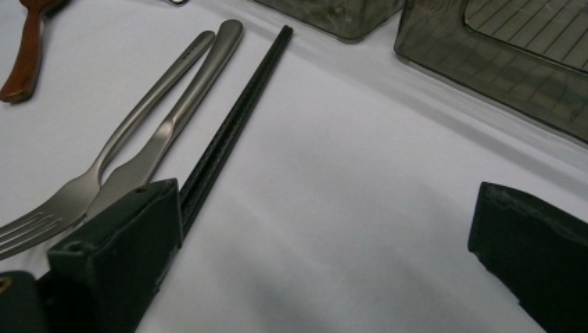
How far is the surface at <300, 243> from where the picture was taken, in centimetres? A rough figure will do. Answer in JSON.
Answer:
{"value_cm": 12}
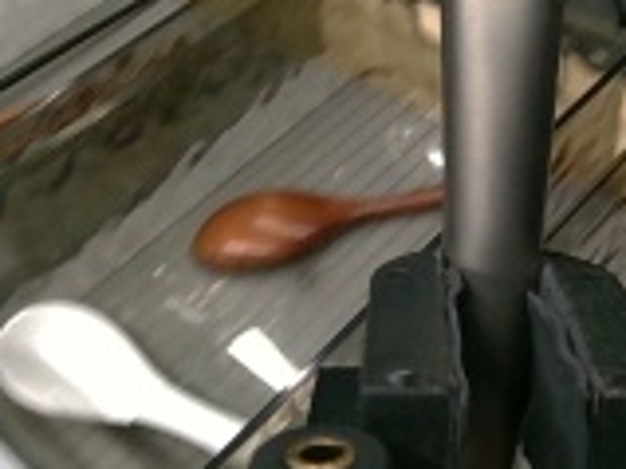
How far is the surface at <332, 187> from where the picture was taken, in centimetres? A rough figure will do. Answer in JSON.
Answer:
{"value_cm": 40}
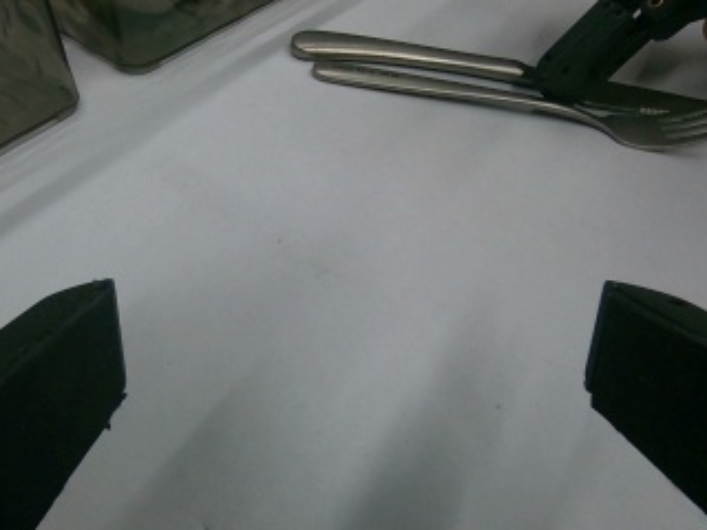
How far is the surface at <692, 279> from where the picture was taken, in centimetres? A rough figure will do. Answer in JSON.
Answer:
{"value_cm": 18}
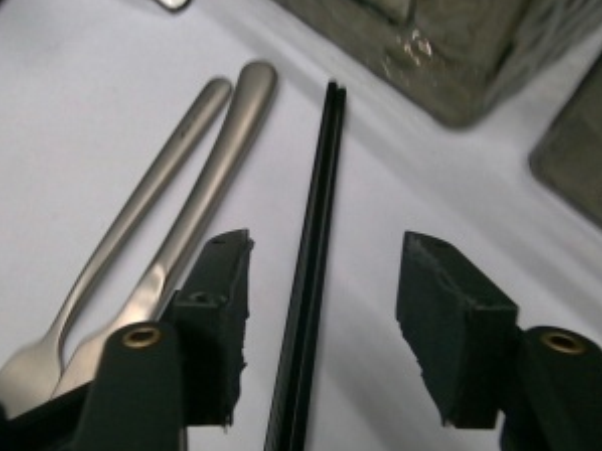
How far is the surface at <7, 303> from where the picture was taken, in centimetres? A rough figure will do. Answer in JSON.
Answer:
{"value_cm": 16}
